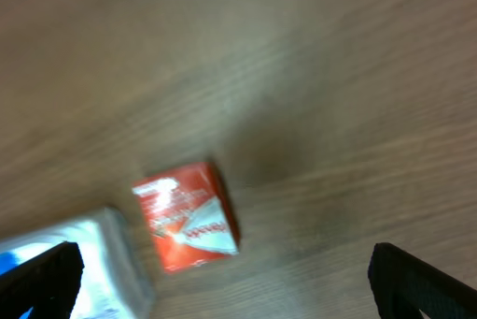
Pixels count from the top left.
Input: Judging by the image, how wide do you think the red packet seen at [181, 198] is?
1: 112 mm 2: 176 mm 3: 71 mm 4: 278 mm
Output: 3
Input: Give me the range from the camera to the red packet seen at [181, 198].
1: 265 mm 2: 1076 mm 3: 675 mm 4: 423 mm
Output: 1
